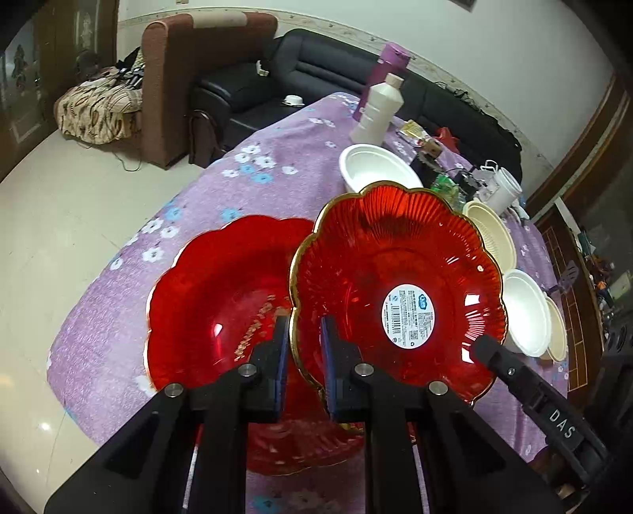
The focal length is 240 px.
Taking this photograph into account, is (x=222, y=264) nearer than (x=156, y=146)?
Yes

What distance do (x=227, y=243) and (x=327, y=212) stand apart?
0.098m

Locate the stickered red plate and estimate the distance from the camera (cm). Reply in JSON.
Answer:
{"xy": [399, 292], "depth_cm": 15.4}

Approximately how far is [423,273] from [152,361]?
19.6 centimetres

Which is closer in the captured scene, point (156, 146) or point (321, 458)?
point (321, 458)

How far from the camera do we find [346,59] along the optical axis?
3.580 ft

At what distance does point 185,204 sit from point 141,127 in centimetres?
130.8

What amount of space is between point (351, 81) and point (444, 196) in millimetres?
1221

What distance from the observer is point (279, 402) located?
6.6 cm

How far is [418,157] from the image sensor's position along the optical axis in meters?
0.379

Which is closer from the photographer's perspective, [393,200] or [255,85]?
[393,200]

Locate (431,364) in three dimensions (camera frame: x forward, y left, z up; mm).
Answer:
(139, -86, -71)

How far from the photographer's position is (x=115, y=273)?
0.180m

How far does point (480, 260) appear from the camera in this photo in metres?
0.150

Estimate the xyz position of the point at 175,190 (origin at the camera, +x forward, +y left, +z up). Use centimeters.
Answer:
(121.6, 74.1, 39.4)

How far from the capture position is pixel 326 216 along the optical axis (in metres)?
0.132

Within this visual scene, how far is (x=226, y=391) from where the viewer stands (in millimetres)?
66

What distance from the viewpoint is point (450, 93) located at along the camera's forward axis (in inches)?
43.30
